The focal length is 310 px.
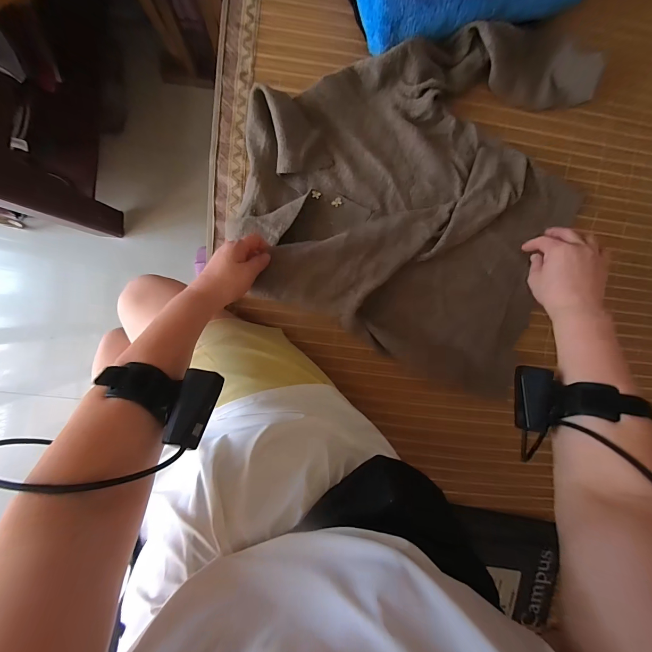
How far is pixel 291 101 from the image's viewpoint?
1.434ft

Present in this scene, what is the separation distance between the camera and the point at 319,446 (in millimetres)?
337

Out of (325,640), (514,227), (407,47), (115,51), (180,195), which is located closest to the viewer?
(325,640)

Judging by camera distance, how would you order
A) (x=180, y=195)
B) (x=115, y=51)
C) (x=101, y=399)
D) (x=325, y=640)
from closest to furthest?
(x=325, y=640) → (x=101, y=399) → (x=115, y=51) → (x=180, y=195)

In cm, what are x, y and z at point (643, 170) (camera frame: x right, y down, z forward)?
(54.4, -26.6, 52.3)

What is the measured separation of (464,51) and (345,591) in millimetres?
640

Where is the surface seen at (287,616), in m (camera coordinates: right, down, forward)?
(-0.024, 0.186, 0.196)

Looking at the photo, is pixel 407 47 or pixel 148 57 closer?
pixel 407 47

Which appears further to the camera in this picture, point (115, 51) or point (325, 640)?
point (115, 51)

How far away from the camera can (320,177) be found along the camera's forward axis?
1.515 feet

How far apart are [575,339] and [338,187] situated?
0.37 metres

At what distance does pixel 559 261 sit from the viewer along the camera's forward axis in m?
0.38

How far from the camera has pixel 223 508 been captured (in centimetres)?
28.4

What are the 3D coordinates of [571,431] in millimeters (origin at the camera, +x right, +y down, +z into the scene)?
(248, 106, 310)

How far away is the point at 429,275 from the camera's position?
48.2 cm

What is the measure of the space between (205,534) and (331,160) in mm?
486

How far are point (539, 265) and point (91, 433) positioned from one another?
20.55 inches

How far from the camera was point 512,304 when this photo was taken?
0.49 m

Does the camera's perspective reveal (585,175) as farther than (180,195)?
No

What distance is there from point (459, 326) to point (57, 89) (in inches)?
42.35

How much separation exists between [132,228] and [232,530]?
0.99 m

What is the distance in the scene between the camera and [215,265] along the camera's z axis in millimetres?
361

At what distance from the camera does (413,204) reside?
1.544 feet
